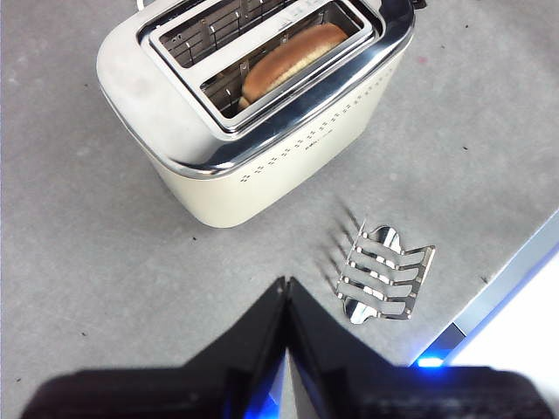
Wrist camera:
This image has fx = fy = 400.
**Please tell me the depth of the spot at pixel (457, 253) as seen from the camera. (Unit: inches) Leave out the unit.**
18.2

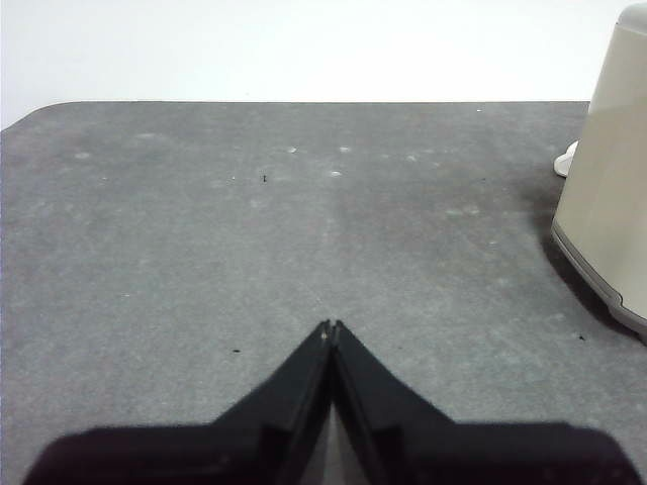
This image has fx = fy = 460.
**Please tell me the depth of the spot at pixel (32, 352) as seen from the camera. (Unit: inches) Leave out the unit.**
11.1

